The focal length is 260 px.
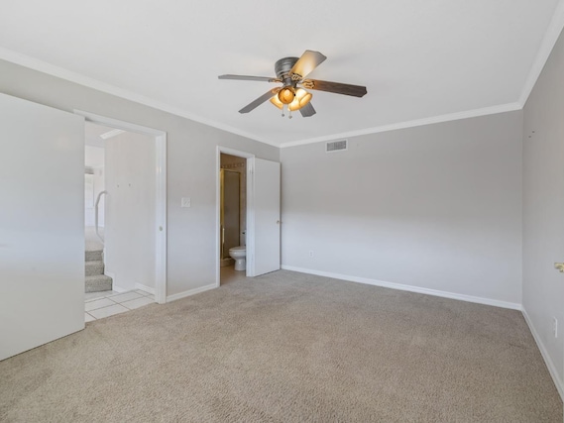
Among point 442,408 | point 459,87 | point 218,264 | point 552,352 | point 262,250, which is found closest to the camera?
point 442,408

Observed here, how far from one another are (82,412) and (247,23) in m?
2.58

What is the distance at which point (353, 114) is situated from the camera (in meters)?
3.47

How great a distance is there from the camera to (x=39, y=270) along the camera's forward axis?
2097 millimetres

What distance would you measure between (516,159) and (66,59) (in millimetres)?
4686

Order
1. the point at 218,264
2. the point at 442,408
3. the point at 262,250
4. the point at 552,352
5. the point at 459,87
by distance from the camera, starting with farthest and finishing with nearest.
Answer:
the point at 262,250
the point at 218,264
the point at 459,87
the point at 552,352
the point at 442,408

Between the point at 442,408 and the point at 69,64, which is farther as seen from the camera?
the point at 69,64

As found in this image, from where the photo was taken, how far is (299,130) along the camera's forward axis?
13.6 feet

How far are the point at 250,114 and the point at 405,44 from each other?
1968mm

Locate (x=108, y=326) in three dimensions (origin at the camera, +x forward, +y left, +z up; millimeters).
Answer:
(2515, 1708, -1128)

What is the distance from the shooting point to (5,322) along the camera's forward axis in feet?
6.27

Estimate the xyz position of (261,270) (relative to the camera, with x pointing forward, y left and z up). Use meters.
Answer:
(4.53, 0.37, -1.02)

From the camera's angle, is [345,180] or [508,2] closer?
[508,2]

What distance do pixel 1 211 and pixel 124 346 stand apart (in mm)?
1408

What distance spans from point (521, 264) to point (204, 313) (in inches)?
143

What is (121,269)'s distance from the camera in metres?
3.89

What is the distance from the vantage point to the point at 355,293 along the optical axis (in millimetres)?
3679

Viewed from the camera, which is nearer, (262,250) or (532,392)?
(532,392)

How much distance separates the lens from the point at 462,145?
3483mm

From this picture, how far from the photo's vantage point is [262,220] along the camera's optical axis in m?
4.55

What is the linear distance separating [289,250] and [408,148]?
2.57 metres

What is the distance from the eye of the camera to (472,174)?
3.43 m

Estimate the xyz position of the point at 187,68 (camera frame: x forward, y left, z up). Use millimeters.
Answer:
(2313, 843, 1267)
